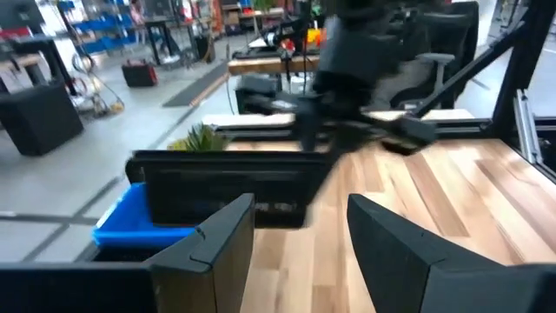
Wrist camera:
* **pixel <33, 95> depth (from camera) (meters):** 2.662
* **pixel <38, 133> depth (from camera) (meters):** 2.709
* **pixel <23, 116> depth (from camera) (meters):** 2.571
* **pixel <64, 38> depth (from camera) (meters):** 3.637
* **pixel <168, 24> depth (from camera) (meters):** 4.796
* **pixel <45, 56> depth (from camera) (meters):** 3.361
